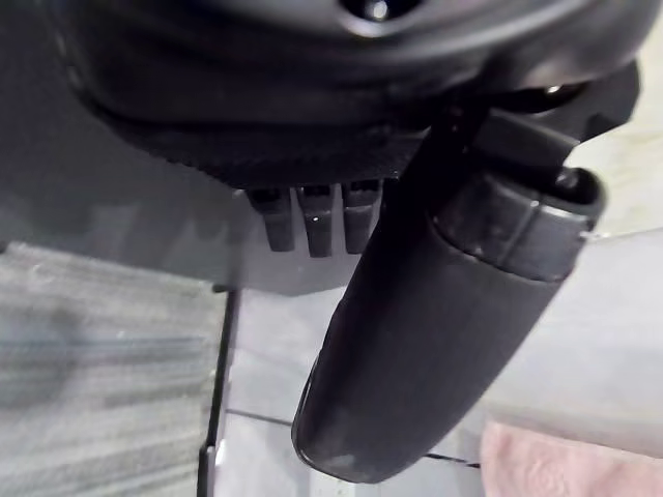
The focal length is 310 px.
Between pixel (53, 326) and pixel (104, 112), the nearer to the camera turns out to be pixel (104, 112).
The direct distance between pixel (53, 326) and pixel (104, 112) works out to 733 millimetres.
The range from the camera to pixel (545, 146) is 47 millimetres.
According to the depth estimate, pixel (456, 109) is 51 millimetres from the camera.
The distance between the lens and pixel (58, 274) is 589 millimetres.
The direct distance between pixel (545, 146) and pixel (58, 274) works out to 792 millimetres.
